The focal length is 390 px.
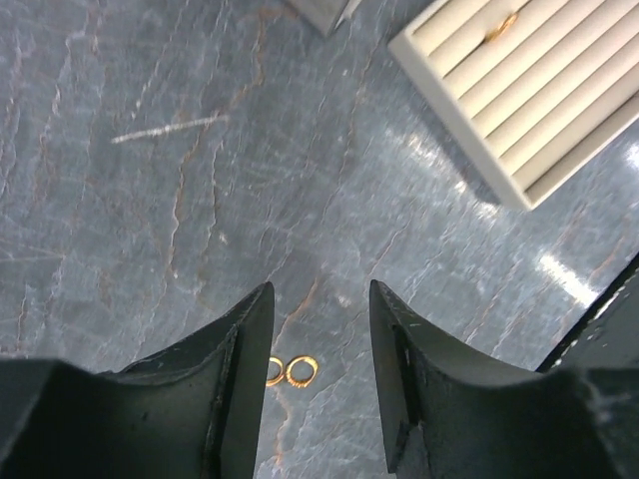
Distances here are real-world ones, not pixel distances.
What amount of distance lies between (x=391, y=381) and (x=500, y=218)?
0.204 m

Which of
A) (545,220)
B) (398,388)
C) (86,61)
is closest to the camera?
(398,388)

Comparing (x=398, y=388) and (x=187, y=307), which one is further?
(x=187, y=307)

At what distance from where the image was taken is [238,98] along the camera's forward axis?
231mm

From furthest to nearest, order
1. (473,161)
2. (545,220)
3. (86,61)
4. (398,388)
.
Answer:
(545,220) > (473,161) > (86,61) > (398,388)

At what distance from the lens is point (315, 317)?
266 mm

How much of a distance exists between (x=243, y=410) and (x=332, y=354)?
0.182m

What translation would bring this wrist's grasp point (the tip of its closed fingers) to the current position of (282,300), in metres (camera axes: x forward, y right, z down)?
(0.111, -0.027, 0.021)

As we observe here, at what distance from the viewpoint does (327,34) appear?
0.741 ft

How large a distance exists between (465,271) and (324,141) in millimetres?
134

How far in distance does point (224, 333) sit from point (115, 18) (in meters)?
0.208

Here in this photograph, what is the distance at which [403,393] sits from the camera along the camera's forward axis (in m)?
0.087

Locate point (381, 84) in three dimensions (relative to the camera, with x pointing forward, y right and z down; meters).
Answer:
(0.241, 0.035, -0.097)

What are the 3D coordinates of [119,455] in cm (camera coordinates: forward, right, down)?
(4.7, -2.5, 2.6)

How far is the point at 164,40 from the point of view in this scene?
0.219 metres

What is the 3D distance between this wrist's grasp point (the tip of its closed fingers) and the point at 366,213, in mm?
117

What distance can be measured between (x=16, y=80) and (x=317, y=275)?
203mm

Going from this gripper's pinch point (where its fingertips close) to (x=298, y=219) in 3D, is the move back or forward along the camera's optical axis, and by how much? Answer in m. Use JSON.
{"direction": "forward", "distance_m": 0.101}

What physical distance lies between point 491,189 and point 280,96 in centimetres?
14.8

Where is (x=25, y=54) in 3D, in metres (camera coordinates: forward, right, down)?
(0.210, -0.163, -0.101)

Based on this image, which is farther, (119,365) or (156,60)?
(119,365)

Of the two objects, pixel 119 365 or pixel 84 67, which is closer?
pixel 84 67

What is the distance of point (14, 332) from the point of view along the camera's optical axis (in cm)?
23.9

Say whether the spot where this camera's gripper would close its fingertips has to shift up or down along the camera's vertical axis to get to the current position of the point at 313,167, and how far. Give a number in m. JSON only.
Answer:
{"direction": "up", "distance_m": 0.065}

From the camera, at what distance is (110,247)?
237mm

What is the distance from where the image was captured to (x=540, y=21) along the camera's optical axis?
233 millimetres

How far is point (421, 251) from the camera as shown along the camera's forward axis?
26.8 cm
